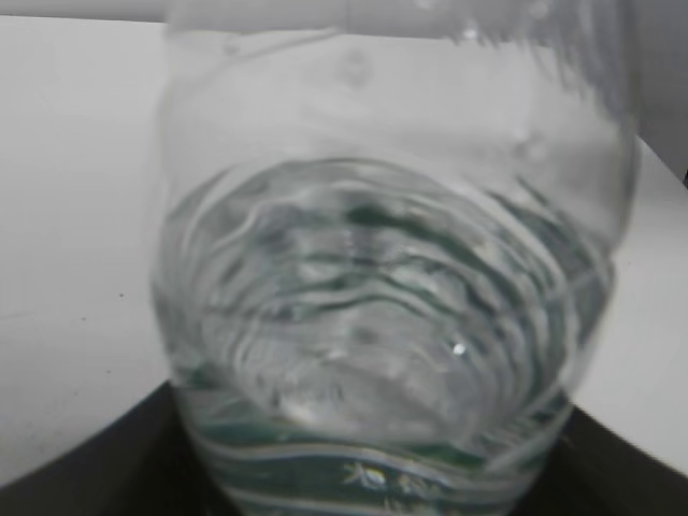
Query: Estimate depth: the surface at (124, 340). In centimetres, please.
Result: 16.7
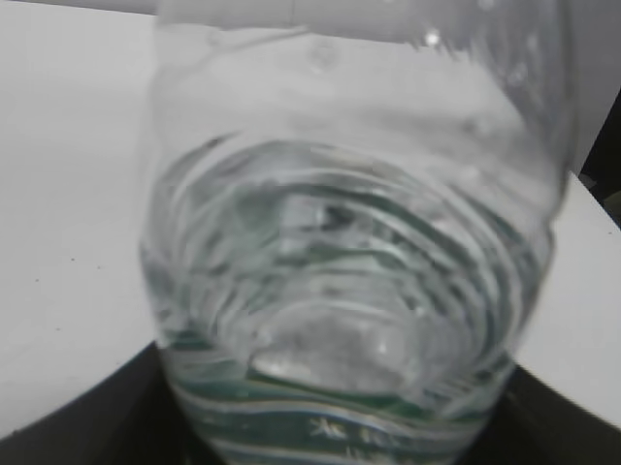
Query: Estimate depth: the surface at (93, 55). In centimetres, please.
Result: 31.2
